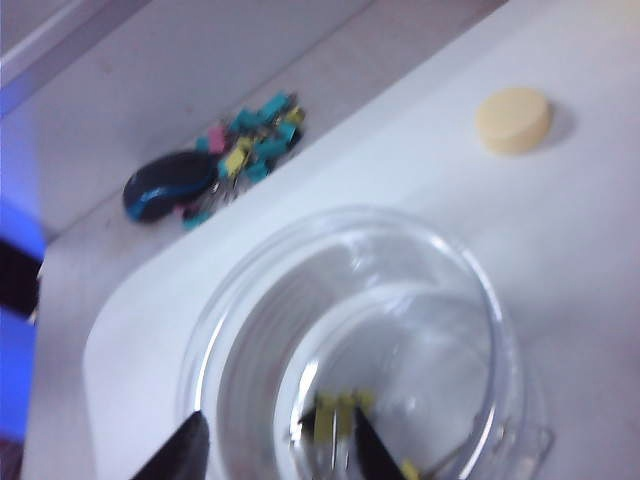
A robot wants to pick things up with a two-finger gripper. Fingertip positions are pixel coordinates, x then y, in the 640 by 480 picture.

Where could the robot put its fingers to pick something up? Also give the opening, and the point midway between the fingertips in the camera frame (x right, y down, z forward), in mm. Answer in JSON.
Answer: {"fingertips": [[456, 143], [575, 106]], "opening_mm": 54, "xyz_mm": [90, -54, 219]}

